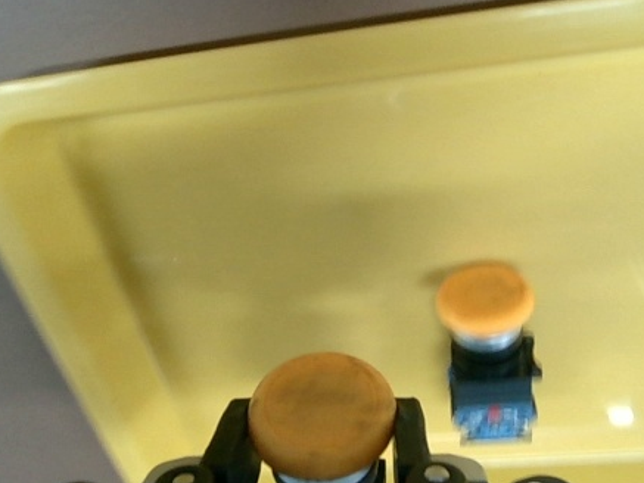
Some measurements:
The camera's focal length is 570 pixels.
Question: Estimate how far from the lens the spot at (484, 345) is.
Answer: Roughly 22.6 cm.

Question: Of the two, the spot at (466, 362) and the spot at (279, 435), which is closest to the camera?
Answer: The spot at (279, 435).

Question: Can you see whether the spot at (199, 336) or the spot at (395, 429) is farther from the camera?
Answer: The spot at (199, 336).

